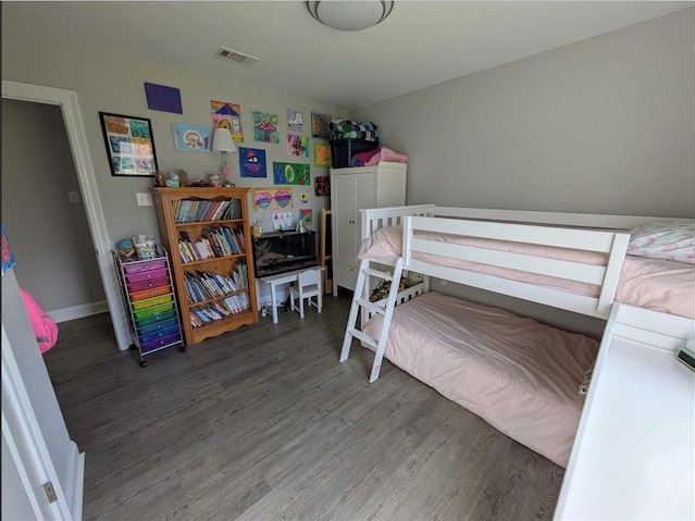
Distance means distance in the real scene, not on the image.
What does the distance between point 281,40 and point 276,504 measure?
274 centimetres

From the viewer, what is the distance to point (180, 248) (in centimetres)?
256

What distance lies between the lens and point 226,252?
2.85m

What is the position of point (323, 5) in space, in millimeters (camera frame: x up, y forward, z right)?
(1398, 1655, -131)

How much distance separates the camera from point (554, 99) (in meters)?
2.21

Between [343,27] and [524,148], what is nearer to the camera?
[343,27]

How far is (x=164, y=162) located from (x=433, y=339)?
261 centimetres

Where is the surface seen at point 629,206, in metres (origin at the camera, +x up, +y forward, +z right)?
(0.36, 2.00, 1.88)

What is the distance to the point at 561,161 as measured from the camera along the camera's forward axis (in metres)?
2.23

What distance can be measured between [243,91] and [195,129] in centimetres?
61

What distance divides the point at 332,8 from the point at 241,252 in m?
2.04

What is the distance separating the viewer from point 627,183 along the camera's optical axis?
200 centimetres

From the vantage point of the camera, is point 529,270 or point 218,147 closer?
point 529,270

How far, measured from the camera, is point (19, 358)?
116cm

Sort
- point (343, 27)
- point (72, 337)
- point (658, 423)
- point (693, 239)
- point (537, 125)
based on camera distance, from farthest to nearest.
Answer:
point (72, 337)
point (537, 125)
point (343, 27)
point (693, 239)
point (658, 423)

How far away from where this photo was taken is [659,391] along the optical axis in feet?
3.63

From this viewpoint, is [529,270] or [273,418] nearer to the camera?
[529,270]

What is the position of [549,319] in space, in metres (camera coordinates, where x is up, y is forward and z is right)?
(-0.47, 2.42, 1.63)

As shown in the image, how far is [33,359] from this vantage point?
51.7 inches

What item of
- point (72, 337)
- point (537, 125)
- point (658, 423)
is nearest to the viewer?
point (658, 423)

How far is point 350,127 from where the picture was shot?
3176mm

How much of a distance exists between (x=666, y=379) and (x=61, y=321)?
461 cm

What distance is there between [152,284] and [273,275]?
1.06 metres
